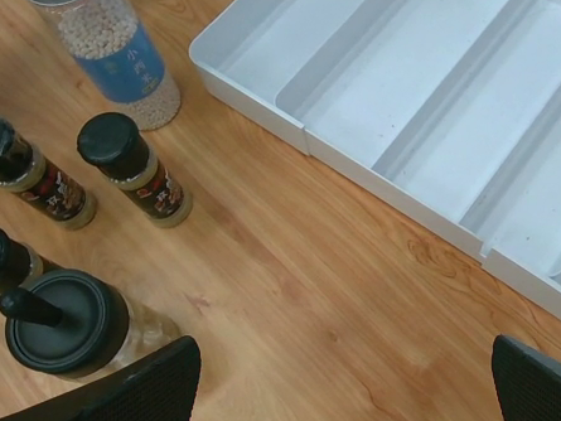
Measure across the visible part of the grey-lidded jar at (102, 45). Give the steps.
True span: about 5.7 cm
Opposite edges: (78, 64), (138, 18)
Span in pixels = sqrt((138 - 78)^2 + (64 - 18)^2) = 76 px
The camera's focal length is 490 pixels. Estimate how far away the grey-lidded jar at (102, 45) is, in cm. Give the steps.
Distance = focal length * true span / span in pixels = 490 * 5.7 / 76 = 36.8 cm
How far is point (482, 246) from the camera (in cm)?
35.7
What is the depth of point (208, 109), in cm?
44.7
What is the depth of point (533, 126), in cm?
40.6
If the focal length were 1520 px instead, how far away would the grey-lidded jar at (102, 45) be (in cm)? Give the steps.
Distance = focal length * true span / span in pixels = 1520 * 5.7 / 76 = 114.0 cm
